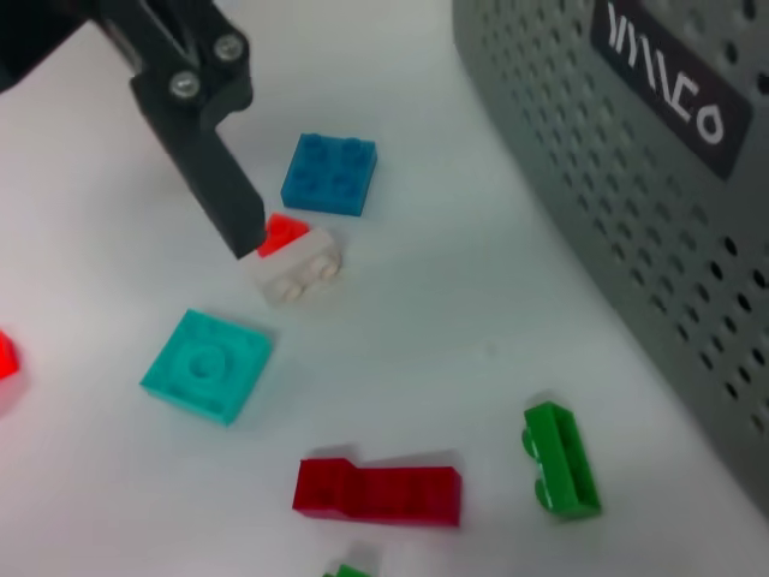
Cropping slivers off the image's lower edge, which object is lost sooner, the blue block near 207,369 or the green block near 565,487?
the green block

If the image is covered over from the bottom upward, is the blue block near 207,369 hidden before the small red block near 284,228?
yes

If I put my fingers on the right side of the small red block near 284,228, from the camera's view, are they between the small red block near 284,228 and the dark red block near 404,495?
yes

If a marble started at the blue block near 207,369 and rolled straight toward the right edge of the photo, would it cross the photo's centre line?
yes

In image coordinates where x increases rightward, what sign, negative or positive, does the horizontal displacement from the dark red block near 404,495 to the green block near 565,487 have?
positive

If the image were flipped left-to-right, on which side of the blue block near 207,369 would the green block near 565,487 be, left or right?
left

